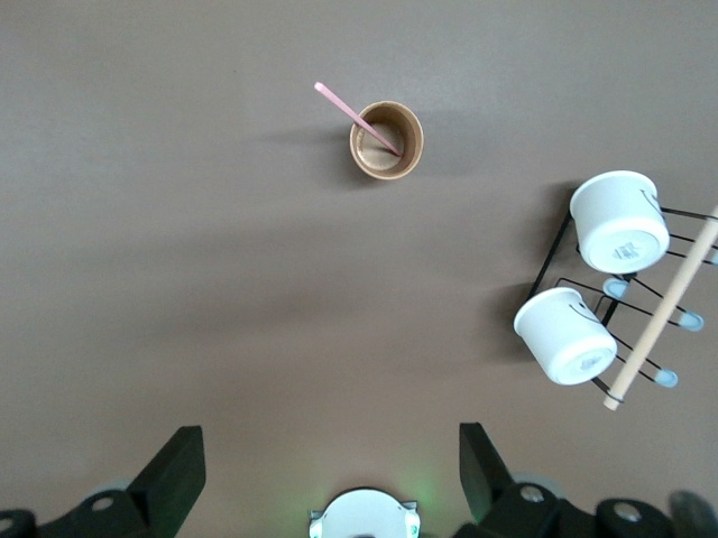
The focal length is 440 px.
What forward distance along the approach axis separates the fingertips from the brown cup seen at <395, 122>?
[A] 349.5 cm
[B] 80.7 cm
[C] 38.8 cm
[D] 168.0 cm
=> [C]
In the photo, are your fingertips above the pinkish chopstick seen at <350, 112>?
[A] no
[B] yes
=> [A]
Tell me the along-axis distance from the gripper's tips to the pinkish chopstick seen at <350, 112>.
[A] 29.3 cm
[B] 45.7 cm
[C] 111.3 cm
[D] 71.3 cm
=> [A]
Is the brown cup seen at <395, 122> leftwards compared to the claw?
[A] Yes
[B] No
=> [B]
